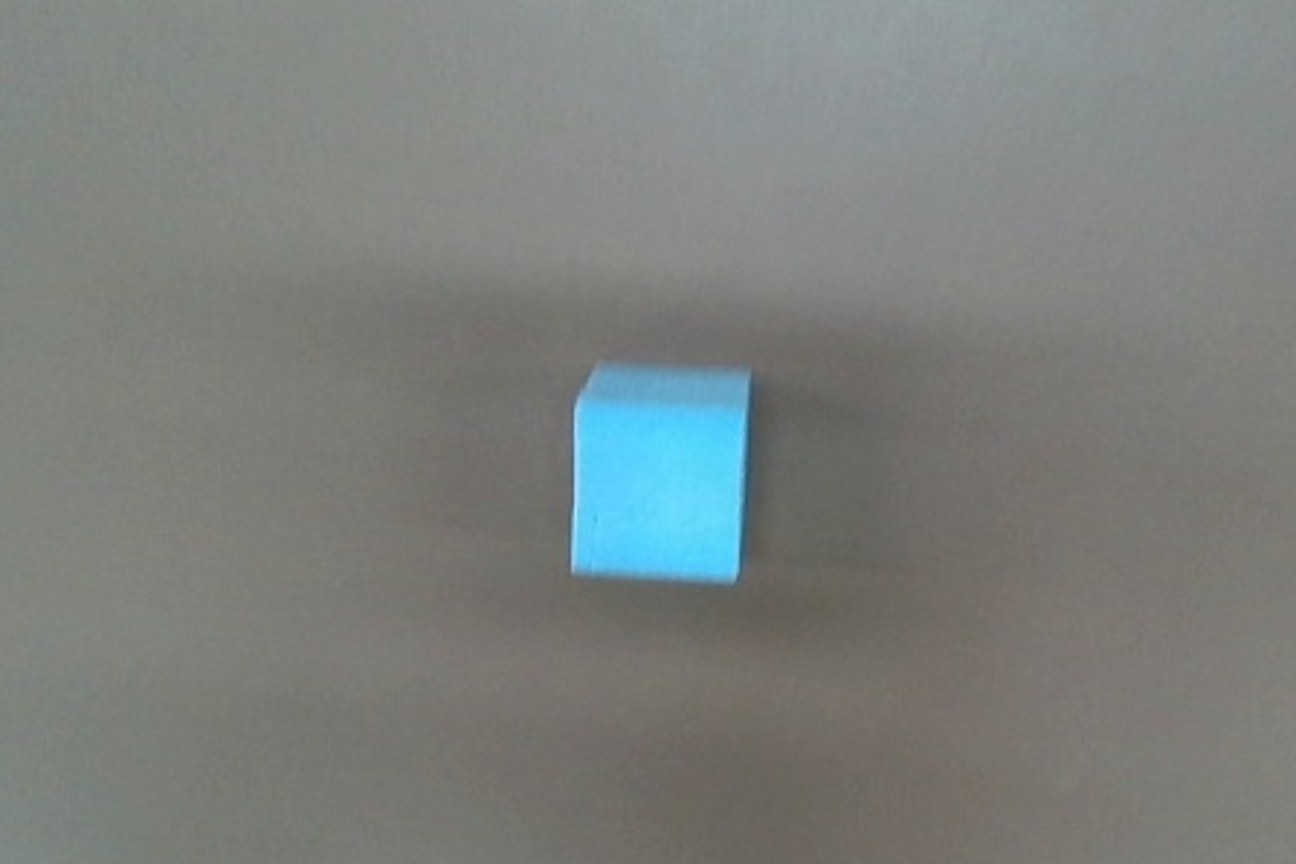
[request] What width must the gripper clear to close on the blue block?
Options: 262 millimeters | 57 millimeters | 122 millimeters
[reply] 57 millimeters
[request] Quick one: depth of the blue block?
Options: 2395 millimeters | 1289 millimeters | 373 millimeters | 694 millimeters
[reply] 373 millimeters
